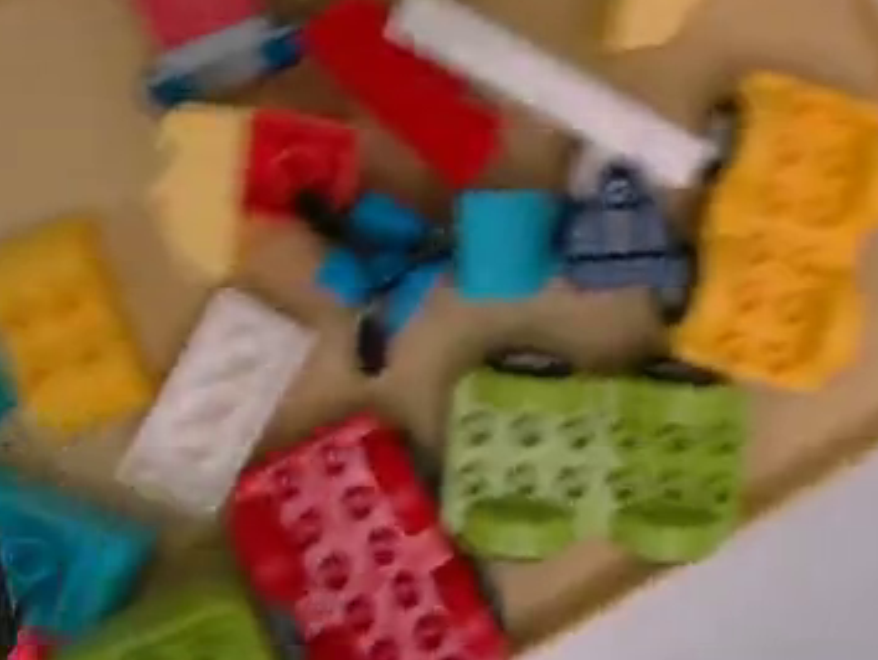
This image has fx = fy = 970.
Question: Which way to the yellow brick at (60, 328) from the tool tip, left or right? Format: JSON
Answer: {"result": "left"}

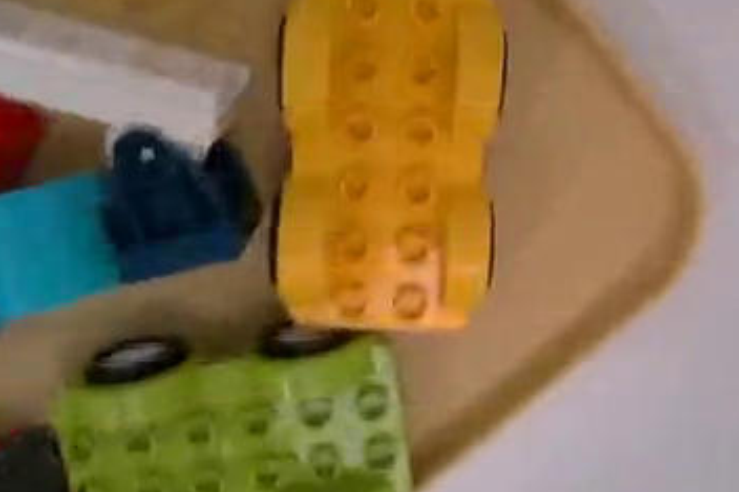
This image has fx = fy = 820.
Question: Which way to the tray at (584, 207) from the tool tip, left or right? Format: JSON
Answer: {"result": "right"}

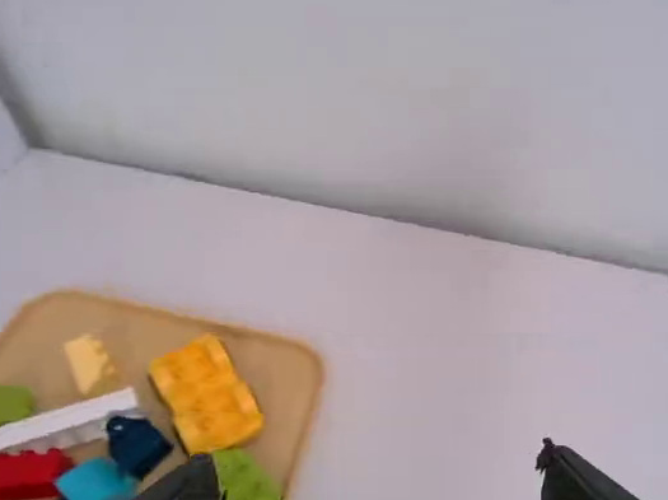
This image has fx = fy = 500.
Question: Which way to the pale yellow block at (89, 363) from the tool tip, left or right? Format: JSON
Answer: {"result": "left"}

